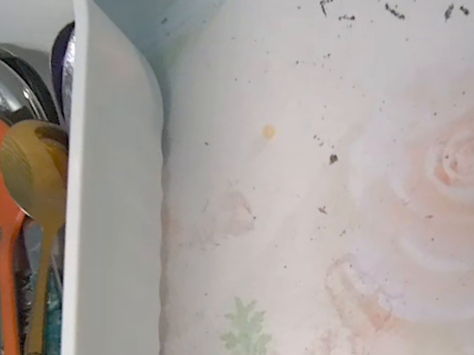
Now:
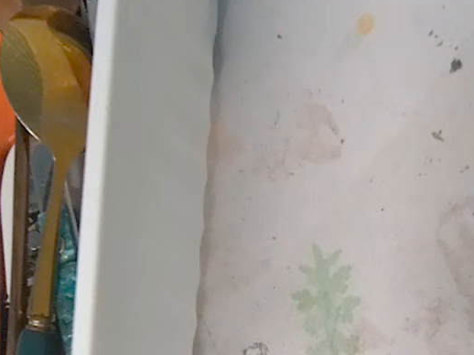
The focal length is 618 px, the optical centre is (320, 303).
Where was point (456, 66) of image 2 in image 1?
[333, 159]
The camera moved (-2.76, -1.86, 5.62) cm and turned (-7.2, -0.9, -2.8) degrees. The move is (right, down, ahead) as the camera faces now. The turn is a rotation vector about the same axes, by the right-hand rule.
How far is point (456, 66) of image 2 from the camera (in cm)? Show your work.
In image 1: (333, 159)
Lens distortion: small, but non-square pixels can throw off triangulation
Estimated depth ≈ 18.4 cm
